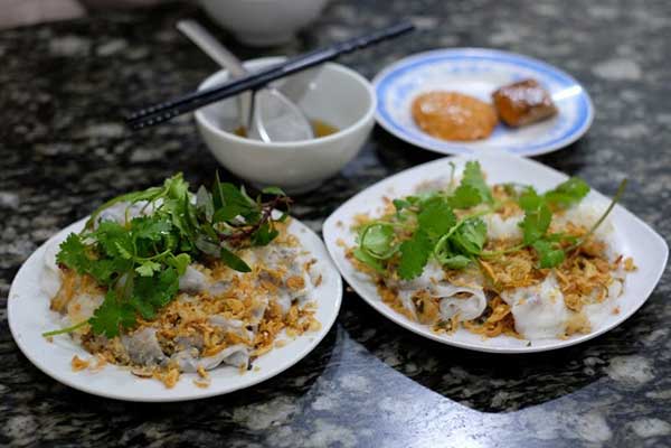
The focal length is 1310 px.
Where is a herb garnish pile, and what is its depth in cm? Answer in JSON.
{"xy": [468, 233], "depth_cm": 79.3}
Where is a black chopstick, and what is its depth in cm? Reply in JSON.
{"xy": [260, 78], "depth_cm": 90.9}
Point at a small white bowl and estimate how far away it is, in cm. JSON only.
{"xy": [303, 156], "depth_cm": 86.7}
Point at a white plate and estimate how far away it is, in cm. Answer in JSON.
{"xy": [498, 171], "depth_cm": 90.2}
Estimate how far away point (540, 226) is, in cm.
79.9
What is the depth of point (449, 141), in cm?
97.5
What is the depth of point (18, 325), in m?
0.741
